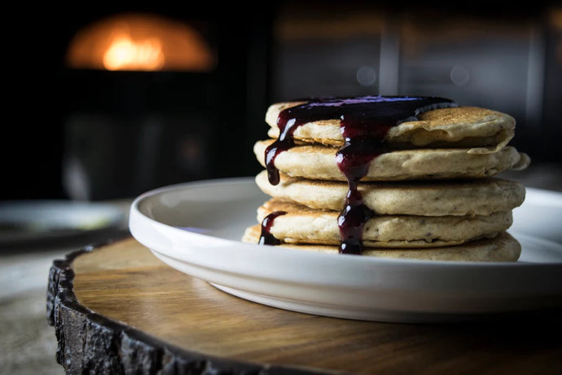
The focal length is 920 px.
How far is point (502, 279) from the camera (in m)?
0.32
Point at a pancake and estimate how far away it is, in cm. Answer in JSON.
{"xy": [457, 252], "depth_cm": 39.1}
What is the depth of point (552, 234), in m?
0.48
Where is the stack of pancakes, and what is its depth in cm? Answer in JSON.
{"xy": [399, 187], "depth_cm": 38.7}
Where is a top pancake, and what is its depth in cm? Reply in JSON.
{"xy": [419, 130], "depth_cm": 38.6}
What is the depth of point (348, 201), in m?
0.38
